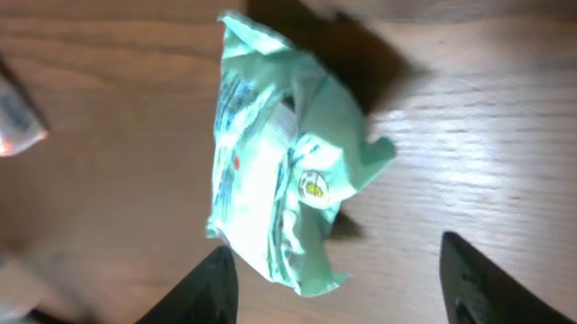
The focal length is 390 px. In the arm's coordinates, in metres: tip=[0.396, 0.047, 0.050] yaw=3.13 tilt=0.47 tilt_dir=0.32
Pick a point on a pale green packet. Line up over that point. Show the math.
Pale green packet: pixel (297, 159)
Going straight down, the gripper lands at: (379, 175)
Error right in the image ≈ -0.022 m
Error up in the image ≈ 0.008 m
Image right, in the arm's axes = (cos(yaw), sin(yaw)) = (cos(3.13), sin(3.13)) = (-1.000, 0.012)
Image up, in the arm's axes = (-sin(yaw), cos(yaw)) = (-0.012, -1.000)
Move = error right × image right + error up × image up = -0.022 × (-1.000, 0.012) + 0.008 × (-0.012, -1.000) = (0.022, -0.008) m
Target = tip + move = (0.396, 0.047) + (0.022, -0.008) = (0.418, 0.039) m
Length of the move = √(0.022² + (-0.008)²) = 0.023 m
Lined up already (within 0.02 m)? 0.023 ≥ 0.02, so no
